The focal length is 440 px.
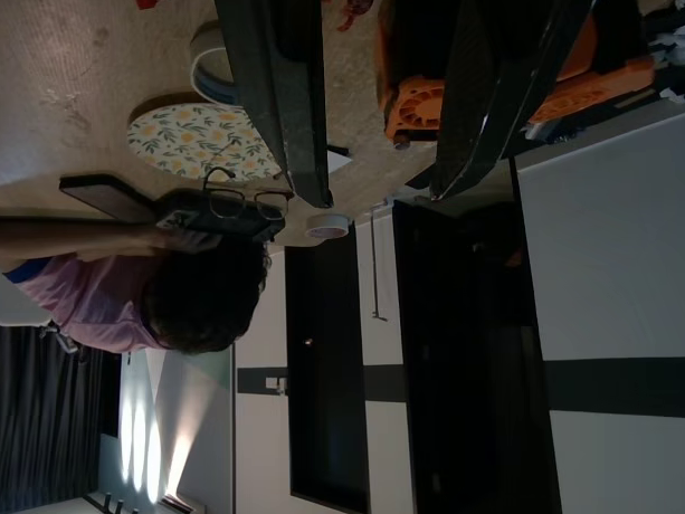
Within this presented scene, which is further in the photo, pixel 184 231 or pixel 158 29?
pixel 184 231

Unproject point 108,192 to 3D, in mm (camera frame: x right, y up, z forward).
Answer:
(-323, 89, 612)

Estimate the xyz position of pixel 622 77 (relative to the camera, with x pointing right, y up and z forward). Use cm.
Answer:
(16.9, 10.8, 26.9)

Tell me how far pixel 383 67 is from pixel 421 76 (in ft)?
0.125

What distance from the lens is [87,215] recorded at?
73.6 centimetres

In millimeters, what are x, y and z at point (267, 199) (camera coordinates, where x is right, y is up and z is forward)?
(-120, 92, 707)

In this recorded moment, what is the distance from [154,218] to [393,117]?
535mm

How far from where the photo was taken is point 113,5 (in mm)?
316

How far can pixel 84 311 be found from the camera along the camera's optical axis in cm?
85.8

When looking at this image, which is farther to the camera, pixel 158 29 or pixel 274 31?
pixel 158 29

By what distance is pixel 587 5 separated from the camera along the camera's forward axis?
0.064 metres

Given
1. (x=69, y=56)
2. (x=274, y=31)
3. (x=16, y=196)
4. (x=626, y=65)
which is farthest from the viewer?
(x=16, y=196)

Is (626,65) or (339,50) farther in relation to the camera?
(339,50)

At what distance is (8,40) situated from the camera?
34.5 cm

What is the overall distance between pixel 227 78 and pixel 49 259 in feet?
1.967

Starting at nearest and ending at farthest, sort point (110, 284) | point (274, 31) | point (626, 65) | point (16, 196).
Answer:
point (274, 31) → point (626, 65) → point (16, 196) → point (110, 284)

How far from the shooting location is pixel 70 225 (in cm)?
74.9

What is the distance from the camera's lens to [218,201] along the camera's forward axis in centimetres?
68.4

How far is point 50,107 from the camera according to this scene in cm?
43.5

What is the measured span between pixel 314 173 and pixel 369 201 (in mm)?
679

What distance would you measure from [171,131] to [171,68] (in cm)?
10.5

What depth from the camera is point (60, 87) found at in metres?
0.404

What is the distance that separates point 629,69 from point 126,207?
641mm
